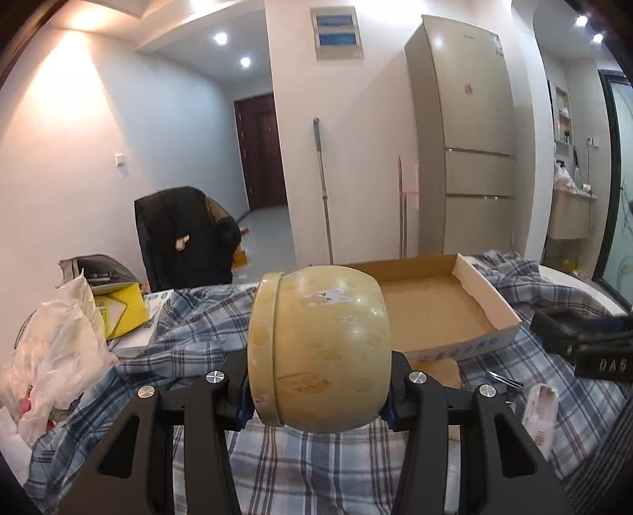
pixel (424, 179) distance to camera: 1.40 metres
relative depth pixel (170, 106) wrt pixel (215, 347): 1.57 metres
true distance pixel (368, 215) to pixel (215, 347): 1.55 metres
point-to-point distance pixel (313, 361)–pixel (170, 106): 2.93 metres
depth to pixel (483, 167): 1.01 metres
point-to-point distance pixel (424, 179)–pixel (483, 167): 0.44 metres
